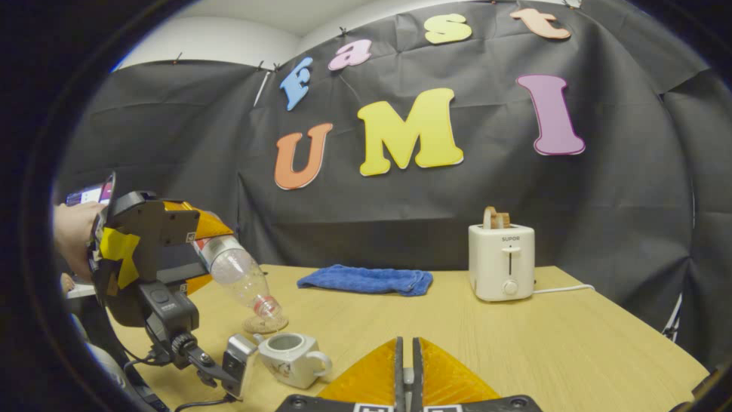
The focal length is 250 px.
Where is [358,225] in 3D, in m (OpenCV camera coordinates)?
(-0.027, 0.072, 0.807)

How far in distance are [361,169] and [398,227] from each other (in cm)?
26.8

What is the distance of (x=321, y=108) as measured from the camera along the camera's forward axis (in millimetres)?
994

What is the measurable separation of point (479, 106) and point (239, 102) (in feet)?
4.54

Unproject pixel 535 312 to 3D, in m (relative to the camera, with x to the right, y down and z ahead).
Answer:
(0.287, 0.203, 0.299)

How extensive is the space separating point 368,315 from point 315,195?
24.33 inches

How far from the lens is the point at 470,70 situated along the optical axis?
63.5 cm

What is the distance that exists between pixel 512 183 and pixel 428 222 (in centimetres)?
27.3

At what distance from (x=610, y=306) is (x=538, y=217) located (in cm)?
34.6

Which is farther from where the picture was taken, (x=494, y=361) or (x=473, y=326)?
(x=473, y=326)

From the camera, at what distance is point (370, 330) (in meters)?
0.35

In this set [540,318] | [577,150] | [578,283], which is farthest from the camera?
[577,150]

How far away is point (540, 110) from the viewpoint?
0.48 metres

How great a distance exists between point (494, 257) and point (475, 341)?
7.40 inches

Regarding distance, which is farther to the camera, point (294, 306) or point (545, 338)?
point (294, 306)

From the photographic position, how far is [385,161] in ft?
2.57

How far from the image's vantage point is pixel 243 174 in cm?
118.3

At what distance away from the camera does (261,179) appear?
1109mm

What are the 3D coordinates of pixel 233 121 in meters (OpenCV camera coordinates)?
(-0.830, -0.604, 1.225)

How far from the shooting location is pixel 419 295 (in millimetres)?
497

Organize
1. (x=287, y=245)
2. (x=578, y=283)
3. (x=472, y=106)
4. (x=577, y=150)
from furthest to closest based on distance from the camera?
(x=287, y=245), (x=472, y=106), (x=577, y=150), (x=578, y=283)

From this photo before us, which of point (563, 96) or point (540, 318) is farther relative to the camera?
point (563, 96)

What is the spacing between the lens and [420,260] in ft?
2.29
